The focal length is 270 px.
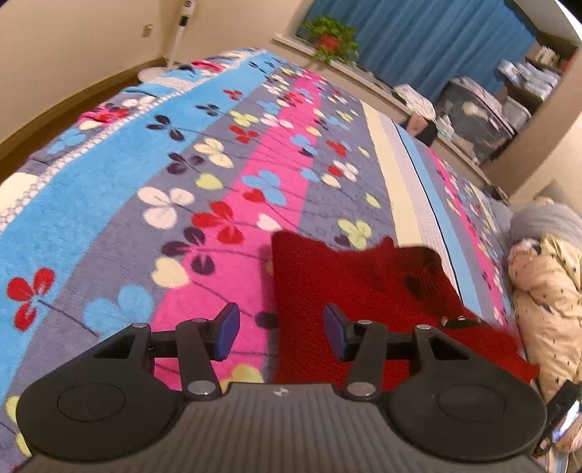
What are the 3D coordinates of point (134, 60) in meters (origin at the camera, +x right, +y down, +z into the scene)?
(-0.949, -1.170, 1.243)

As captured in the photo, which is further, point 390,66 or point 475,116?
point 390,66

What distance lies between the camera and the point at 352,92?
61.94 inches

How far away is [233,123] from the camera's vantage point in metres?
0.50

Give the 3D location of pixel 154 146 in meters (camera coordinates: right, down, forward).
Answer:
(-0.193, -0.146, 0.357)

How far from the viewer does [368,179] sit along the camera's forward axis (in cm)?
60.9

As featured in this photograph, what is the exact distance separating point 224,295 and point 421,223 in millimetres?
538

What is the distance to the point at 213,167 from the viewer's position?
0.39m

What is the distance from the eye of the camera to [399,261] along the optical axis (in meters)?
0.40

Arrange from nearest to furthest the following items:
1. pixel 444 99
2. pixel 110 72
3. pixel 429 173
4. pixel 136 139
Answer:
pixel 136 139 → pixel 429 173 → pixel 110 72 → pixel 444 99

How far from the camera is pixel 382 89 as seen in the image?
5.146ft

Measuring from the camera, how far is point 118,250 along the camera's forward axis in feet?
0.80

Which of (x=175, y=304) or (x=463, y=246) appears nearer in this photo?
(x=175, y=304)

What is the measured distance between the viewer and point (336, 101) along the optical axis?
942mm

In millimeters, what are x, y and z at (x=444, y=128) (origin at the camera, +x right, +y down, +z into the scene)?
(1211, -860, 1634)

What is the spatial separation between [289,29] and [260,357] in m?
1.92

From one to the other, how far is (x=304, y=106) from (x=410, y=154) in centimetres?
50.7

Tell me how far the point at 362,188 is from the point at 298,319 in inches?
15.40

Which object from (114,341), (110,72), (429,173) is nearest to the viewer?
(114,341)

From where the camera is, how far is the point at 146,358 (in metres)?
0.07

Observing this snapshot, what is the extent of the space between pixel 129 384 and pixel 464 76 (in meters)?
2.77

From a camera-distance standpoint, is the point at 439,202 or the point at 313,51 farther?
the point at 313,51

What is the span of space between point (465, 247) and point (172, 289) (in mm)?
818
